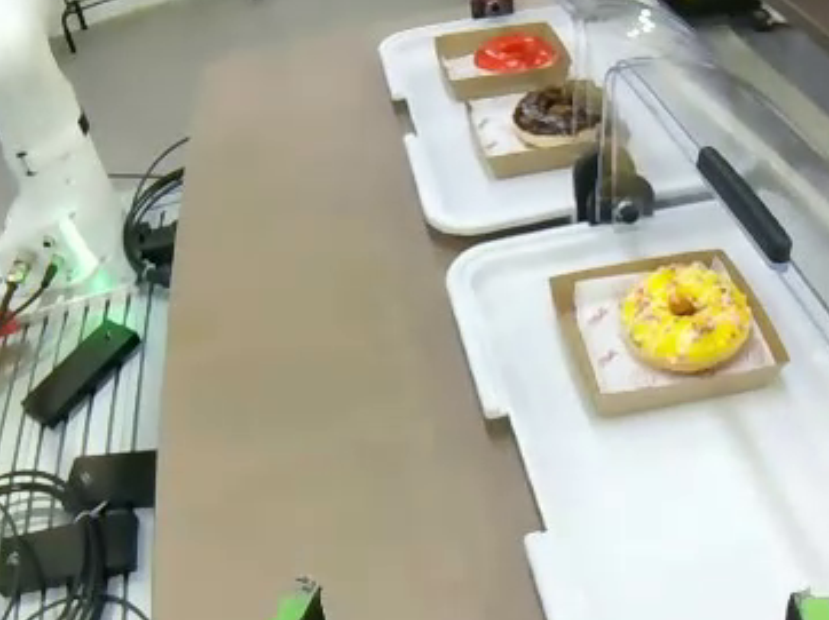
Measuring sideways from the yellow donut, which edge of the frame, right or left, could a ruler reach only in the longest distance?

left

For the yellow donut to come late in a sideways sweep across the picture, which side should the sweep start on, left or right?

left

